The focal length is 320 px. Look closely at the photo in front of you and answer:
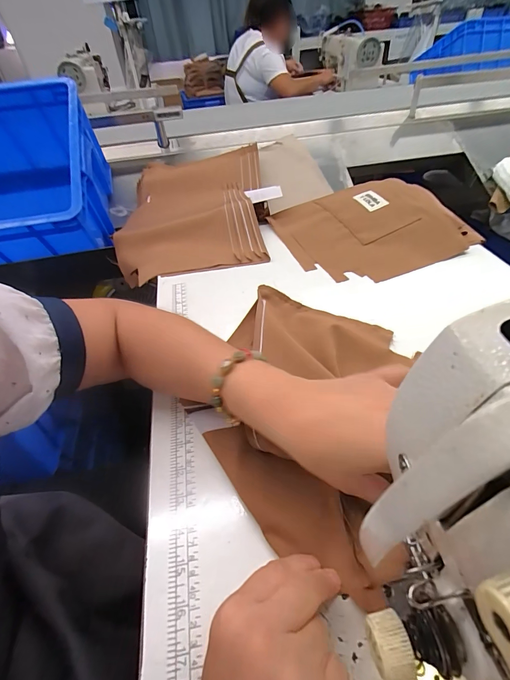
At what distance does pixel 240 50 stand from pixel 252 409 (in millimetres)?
2029

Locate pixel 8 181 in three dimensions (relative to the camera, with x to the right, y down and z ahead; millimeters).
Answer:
(-596, -382, 778)

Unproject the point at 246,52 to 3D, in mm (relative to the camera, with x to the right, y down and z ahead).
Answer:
(-44, -1438, 1610)

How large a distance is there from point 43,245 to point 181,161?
0.426 m

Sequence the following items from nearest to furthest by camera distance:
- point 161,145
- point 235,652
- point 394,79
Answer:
point 235,652
point 161,145
point 394,79

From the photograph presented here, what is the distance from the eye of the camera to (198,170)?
77.9 cm

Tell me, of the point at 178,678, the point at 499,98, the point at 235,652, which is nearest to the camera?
the point at 235,652

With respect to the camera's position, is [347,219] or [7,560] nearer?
[7,560]

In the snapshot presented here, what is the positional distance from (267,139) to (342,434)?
889 millimetres

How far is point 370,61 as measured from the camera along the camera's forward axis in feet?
4.808

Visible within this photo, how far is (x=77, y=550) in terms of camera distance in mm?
350

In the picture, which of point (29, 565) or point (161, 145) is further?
point (161, 145)

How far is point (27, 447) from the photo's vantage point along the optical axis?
59.4cm

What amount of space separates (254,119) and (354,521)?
1.287 metres

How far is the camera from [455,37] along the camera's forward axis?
1.198 metres

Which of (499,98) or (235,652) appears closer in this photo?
(235,652)

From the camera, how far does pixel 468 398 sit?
0.102 m

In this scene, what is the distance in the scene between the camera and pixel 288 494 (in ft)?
0.886

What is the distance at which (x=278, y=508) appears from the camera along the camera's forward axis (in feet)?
0.864

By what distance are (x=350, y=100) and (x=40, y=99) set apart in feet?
3.246

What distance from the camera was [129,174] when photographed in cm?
80.6

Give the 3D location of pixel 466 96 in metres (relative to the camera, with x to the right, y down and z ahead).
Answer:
(0.615, -0.708, 0.937)

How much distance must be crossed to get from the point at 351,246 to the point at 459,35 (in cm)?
131.1
